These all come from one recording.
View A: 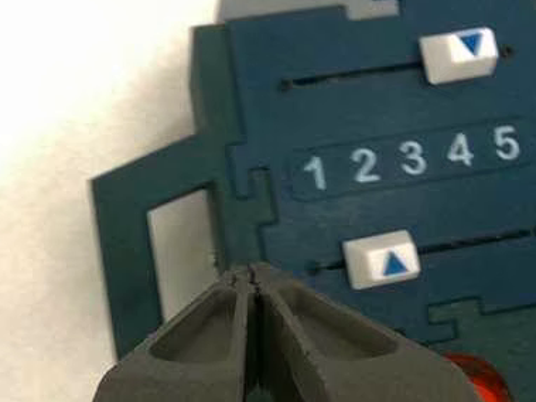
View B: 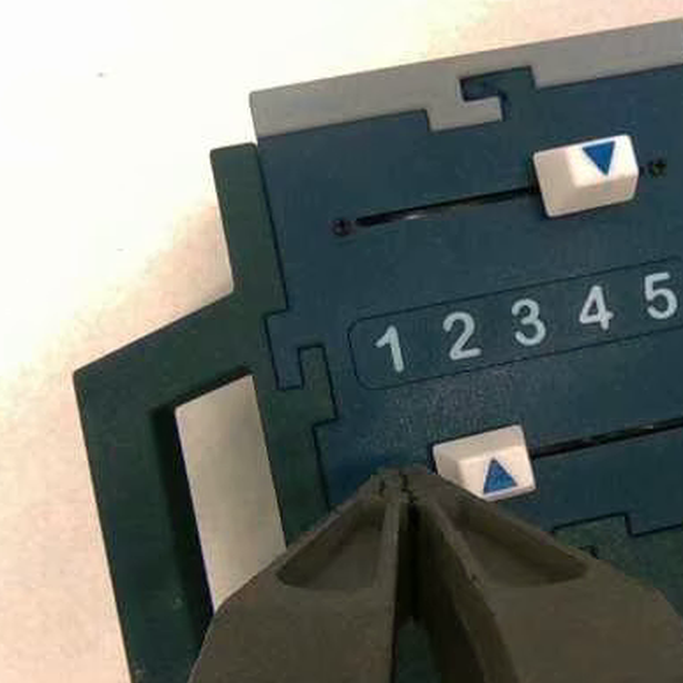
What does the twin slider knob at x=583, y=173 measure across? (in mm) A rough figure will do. About 14 millimetres
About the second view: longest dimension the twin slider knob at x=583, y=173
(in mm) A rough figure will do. About 20 millimetres
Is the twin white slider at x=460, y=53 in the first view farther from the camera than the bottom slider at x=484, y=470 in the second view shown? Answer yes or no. Yes
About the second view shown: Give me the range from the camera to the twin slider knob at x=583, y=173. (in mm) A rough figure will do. About 151 millimetres
